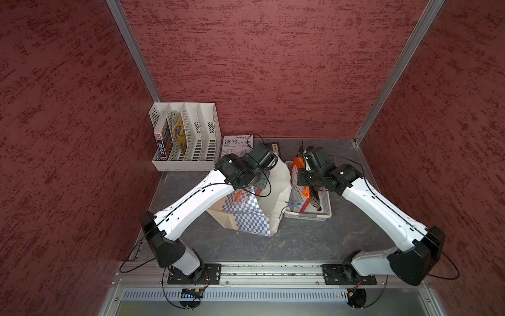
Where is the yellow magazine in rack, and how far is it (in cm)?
(178, 130), 100.9 cm
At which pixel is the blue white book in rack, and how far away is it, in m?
(162, 131), 0.937 m
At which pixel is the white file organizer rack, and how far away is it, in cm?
(178, 126), 99.8 cm
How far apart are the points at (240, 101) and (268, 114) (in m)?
0.183
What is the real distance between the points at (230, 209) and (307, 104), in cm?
71.3
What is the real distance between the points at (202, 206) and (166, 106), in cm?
79.9
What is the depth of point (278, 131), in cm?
122.9
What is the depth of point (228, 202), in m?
0.747
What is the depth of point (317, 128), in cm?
121.0
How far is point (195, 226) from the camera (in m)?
0.880
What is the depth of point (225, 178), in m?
0.456
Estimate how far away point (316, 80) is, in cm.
95.7
